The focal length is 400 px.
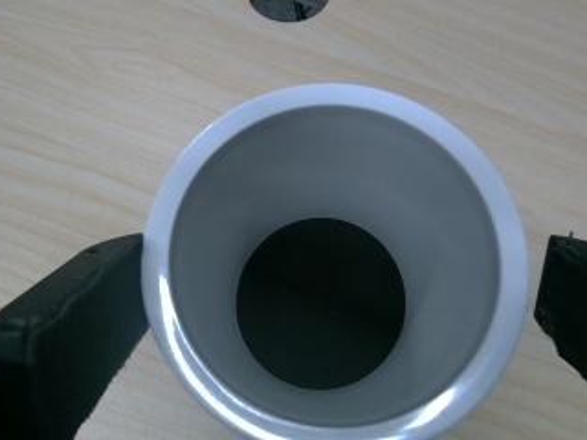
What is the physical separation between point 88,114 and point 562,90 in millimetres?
258

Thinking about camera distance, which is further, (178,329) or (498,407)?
(498,407)

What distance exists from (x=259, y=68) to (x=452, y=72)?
0.11 m

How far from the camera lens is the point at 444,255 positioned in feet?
0.38

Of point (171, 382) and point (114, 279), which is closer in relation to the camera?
point (114, 279)

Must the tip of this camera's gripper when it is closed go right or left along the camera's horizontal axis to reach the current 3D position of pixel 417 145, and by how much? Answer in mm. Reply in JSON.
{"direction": "right", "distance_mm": 20}

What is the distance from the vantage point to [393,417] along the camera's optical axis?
89 mm

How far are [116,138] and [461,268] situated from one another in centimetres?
18.3

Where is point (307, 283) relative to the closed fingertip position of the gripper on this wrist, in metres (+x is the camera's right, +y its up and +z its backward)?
(-0.007, -0.021, -0.062)

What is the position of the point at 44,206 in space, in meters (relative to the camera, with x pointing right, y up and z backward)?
(-0.122, 0.007, -0.199)

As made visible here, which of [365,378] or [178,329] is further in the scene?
[365,378]

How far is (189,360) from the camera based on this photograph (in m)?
0.08

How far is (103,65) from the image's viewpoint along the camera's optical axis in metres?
0.23

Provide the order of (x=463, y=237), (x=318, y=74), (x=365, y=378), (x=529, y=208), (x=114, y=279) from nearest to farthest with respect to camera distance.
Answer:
(x=114, y=279)
(x=463, y=237)
(x=365, y=378)
(x=529, y=208)
(x=318, y=74)

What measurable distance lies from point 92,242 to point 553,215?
0.22 metres

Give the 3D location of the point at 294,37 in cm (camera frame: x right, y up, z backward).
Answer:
(0.1, 10.6, -23.0)

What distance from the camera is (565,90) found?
0.21m

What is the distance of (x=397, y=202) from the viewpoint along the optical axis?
13.3cm

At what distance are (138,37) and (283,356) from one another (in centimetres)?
19.6

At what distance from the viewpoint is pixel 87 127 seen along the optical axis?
214mm

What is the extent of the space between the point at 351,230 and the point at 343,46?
11.5 cm

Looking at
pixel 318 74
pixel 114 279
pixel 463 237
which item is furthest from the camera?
pixel 318 74

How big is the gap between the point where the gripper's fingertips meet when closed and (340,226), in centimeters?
6.6

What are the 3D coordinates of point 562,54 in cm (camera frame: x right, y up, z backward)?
(15.4, 9.5, -22.1)

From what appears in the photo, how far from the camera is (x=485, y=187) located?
10.2cm

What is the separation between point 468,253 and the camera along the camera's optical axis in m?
0.10

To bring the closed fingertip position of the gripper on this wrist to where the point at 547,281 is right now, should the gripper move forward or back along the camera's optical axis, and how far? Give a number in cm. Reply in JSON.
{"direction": "back", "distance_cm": 3.0}
